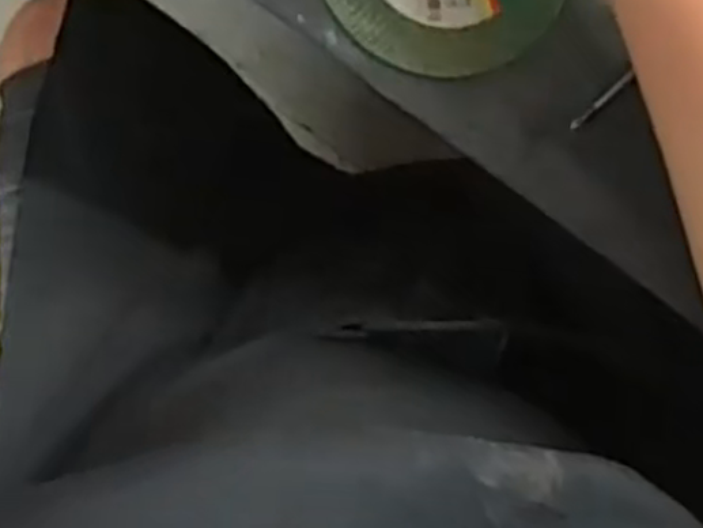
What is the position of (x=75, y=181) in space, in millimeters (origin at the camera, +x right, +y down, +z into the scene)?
(-156, -48, 591)

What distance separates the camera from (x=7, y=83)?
2.199 feet

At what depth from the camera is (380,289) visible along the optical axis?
1.743ft

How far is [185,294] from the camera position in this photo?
0.56 meters

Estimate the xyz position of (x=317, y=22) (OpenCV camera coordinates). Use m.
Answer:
(-0.011, -0.096, 0.392)

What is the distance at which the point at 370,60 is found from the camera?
0.39 meters

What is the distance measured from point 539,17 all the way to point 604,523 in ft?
0.66

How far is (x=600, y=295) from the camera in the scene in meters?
0.58

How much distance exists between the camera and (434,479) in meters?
0.33

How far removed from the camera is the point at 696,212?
347mm

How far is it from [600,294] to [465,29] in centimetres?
24.6

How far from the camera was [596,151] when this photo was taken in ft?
1.26

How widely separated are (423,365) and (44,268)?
9.12 inches

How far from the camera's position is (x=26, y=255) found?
590mm

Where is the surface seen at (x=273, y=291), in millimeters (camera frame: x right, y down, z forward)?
(-40, 16, 551)
